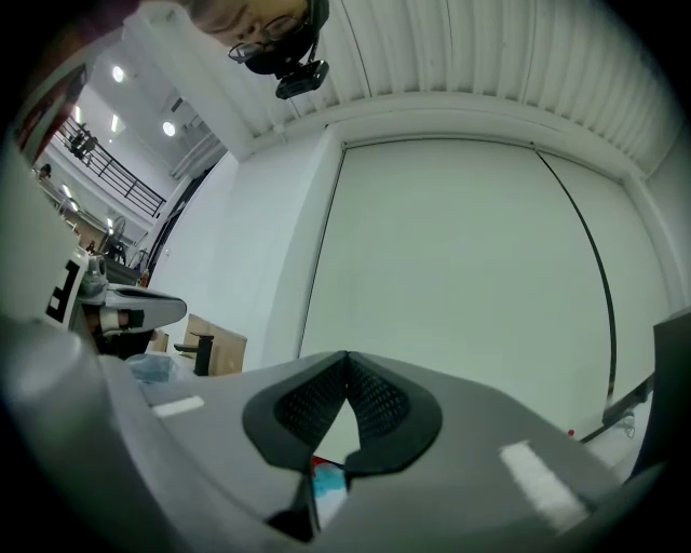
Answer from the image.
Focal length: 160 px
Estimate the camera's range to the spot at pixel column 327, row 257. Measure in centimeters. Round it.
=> 84 cm
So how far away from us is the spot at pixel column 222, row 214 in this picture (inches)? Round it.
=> 43 in
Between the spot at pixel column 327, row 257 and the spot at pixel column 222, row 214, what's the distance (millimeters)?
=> 1015 mm
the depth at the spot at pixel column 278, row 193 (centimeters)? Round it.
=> 91 cm
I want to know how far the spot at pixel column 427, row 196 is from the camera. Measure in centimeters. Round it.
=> 82 cm
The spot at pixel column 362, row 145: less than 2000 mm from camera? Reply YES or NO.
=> YES
